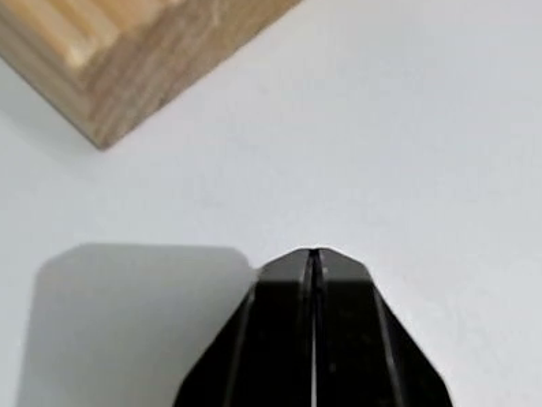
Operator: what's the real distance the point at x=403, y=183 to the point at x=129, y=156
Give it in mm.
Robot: Close to 68 mm.
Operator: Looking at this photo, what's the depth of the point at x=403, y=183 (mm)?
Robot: Roughly 105 mm.
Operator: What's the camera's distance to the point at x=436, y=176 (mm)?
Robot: 107 mm.
